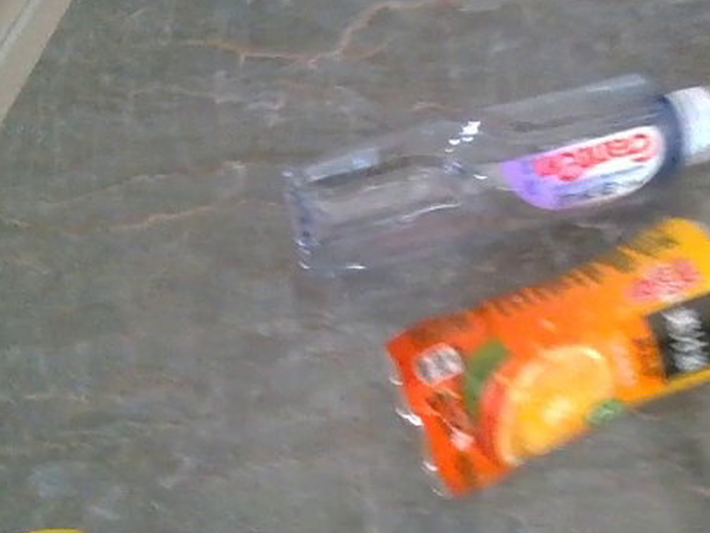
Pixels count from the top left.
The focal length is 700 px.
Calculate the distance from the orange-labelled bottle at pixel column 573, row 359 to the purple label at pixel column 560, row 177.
7.4 cm
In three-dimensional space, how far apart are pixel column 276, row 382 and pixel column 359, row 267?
6.2 cm
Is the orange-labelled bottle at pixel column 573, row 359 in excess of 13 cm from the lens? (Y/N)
Y
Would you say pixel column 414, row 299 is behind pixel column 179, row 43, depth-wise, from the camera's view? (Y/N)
N
